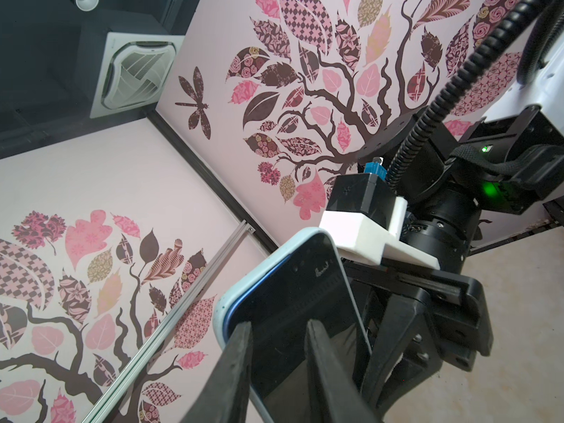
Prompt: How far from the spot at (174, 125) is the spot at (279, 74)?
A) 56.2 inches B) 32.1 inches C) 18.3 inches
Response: C

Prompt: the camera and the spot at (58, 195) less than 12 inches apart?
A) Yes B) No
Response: B

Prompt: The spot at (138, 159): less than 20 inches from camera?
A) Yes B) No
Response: B

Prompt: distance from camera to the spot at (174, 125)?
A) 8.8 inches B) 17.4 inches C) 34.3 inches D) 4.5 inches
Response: C

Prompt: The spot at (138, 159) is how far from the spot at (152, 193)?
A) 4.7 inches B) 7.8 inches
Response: A

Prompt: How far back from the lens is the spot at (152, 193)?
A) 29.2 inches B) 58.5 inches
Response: A

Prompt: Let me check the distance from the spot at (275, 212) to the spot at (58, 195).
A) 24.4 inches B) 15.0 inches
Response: A

